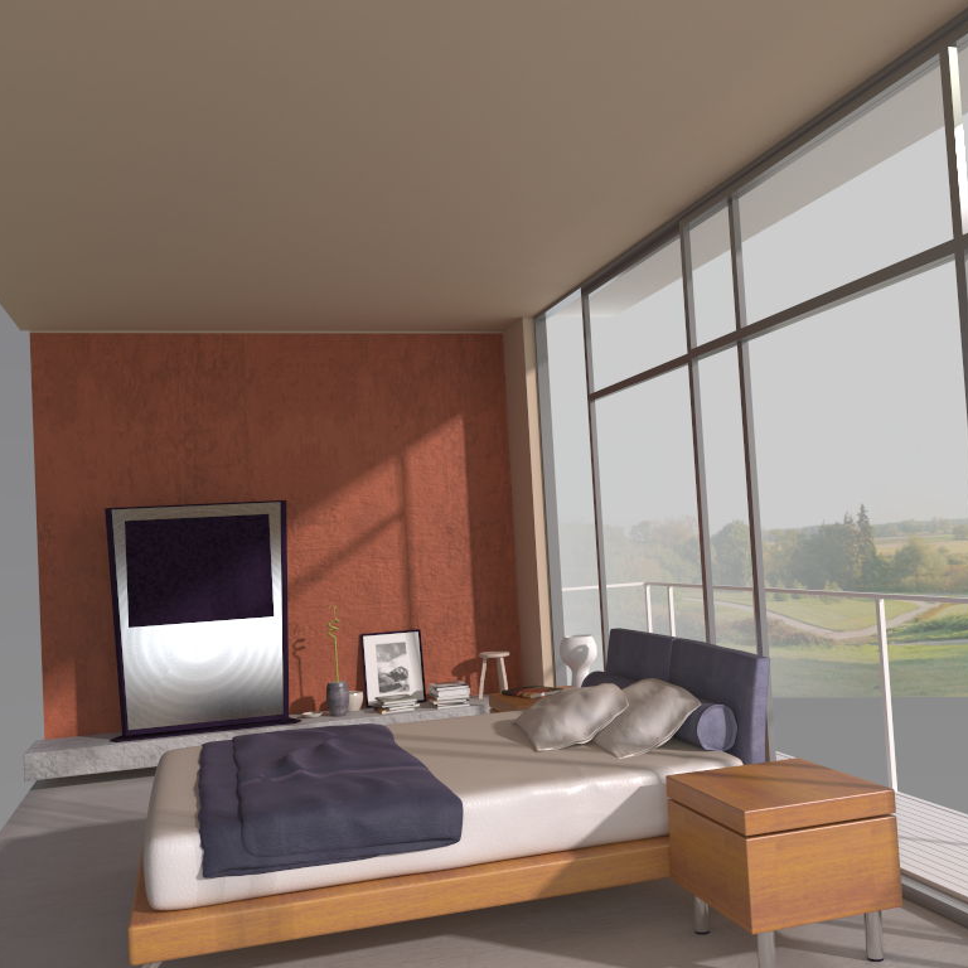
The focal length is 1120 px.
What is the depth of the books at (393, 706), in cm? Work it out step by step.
Edge pixels: (374, 706), (418, 705)
Real size ≈ 31.9 cm
Apparent size = √((418 - 374)² + (706 - 705)²) = 44 px
Distance from the camera = focal length · real size / apparent size = 1120 · 31.9 / 44 = 812.0 cm
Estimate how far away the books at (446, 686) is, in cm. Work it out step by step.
Edge pixels: (428, 688), (469, 688)
Real size ≈ 30.9 cm
Apparent size = 469 - 428 = 41 px
Distance from the camera = focal length · real size / apparent size = 1120 · 30.9 / 41 = 844.1 cm
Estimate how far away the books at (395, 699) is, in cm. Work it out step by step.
Edge pixels: (374, 700), (416, 697)
Real size ≈ 30.9 cm
Apparent size = √((416 - 374)² + (700 - 697)²) = 42 px
Distance from the camera = focal length · real size / apparent size = 1120 · 30.9 / 42 = 824.0 cm
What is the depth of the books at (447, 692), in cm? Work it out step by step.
Edge pixels: (429, 692), (470, 690)
Real size ≈ 31.1 cm
Apparent size = √((470 - 429)² + (692 - 690)²) = 41 px
Distance from the camera = focal length · real size / apparent size = 1120 · 31.1 / 41 = 849.6 cm
